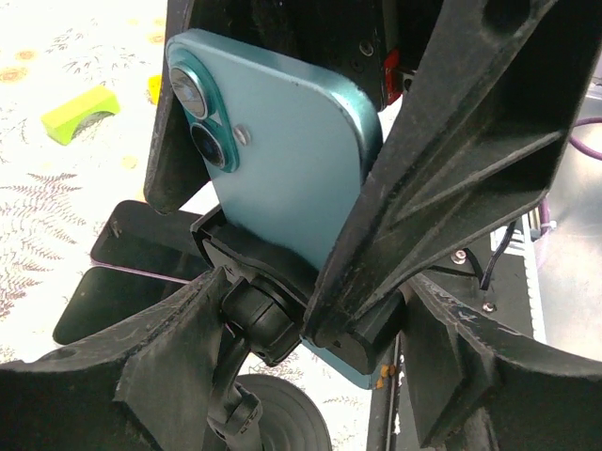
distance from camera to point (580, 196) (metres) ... 0.453
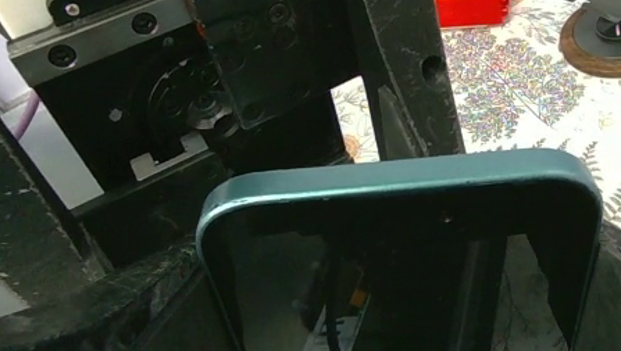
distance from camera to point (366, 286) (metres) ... 0.108
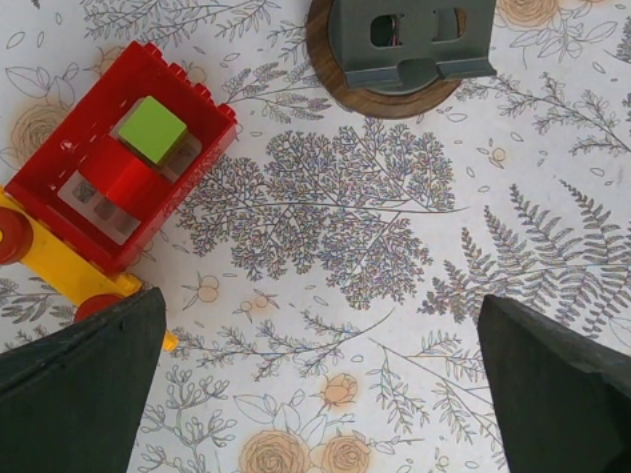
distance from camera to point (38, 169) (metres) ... 0.282
